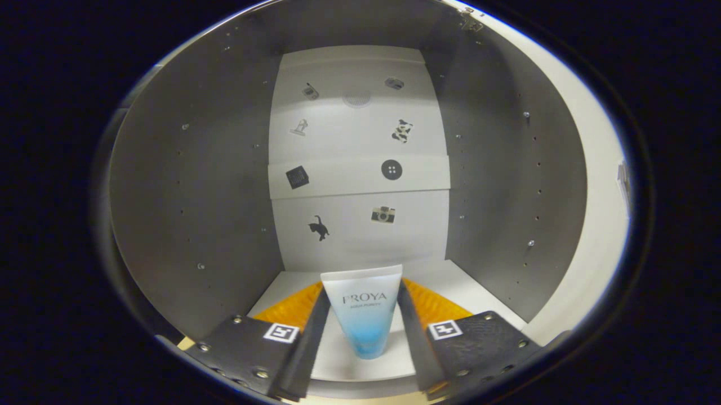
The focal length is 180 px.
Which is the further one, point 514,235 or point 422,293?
point 514,235

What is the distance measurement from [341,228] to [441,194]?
21.4 centimetres

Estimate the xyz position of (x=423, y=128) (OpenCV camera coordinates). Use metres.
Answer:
(0.118, -0.189, 0.327)

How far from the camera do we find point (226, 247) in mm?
176

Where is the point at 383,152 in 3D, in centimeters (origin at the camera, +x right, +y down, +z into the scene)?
(3.4, -12.3, 32.9)

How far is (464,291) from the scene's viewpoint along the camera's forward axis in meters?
0.225

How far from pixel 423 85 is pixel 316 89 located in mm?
237

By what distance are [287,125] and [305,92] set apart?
3.81 inches

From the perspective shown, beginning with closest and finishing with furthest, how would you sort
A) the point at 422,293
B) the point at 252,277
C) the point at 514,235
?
the point at 422,293 → the point at 514,235 → the point at 252,277

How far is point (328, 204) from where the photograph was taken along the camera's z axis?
13.24 inches

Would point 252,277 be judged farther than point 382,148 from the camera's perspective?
No

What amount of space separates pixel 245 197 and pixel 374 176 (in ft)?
0.736

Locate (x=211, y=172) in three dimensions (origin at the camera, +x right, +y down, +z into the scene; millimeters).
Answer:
(-179, -50, 155)

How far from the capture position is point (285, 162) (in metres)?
0.317

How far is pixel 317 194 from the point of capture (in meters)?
0.331

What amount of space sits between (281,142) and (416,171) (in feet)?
0.890

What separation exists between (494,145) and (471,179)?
0.085m

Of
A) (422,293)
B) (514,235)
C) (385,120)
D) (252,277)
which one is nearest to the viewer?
(422,293)

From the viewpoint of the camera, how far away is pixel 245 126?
0.711ft

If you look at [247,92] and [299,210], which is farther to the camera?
[299,210]

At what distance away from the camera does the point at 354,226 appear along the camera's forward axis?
1.137 feet

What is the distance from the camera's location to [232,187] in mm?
201

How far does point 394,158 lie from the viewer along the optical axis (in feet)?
1.089
